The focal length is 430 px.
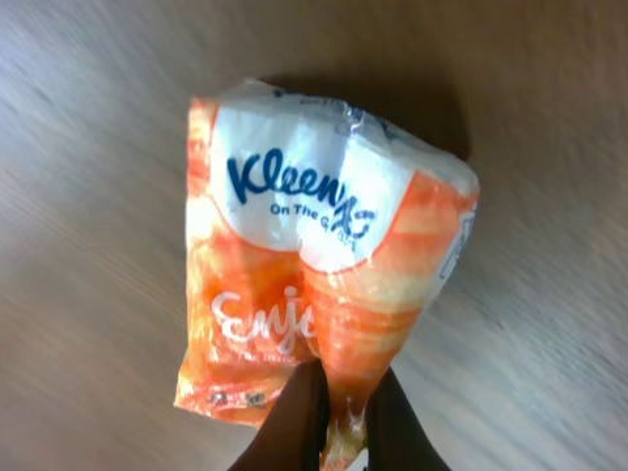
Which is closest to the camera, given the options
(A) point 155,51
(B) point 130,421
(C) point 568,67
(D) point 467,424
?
(C) point 568,67

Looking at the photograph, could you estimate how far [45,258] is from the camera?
134 millimetres

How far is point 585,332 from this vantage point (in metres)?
0.093

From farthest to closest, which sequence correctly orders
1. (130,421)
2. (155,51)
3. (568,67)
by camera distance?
(130,421) → (155,51) → (568,67)

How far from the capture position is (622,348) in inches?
3.62

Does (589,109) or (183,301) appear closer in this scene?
(589,109)

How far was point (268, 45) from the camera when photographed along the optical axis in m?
0.084

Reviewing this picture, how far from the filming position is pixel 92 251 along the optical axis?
12.6 centimetres

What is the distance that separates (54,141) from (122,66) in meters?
0.032

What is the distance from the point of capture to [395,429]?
0.063 m

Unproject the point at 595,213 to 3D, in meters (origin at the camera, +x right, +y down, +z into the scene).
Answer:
(0.055, -0.004, 0.080)

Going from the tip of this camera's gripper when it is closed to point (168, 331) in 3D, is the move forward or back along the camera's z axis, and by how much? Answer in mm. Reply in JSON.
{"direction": "forward", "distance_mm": 39}

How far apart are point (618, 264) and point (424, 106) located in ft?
0.169

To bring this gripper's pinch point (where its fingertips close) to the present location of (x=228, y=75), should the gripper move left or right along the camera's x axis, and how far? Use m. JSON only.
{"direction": "left", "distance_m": 0.023}

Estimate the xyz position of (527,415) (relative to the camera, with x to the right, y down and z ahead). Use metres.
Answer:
(0.057, 0.048, 0.109)

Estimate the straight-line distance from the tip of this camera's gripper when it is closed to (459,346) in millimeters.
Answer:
34

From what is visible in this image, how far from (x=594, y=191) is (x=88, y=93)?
0.366 feet

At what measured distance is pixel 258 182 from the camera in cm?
7.5

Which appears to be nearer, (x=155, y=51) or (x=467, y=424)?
(x=155, y=51)

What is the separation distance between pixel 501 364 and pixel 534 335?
0.012 meters

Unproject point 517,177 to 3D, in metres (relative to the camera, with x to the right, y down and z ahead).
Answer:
(0.040, -0.011, 0.081)

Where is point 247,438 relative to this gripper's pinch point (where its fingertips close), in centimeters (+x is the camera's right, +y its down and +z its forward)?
(-2.8, 3.7, 5.5)

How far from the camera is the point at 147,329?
0.136 meters

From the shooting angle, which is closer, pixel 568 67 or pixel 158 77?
pixel 568 67

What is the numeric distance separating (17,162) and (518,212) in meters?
0.127

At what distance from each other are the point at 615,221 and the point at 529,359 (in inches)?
1.56

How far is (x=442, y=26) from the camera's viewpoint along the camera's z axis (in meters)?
0.073
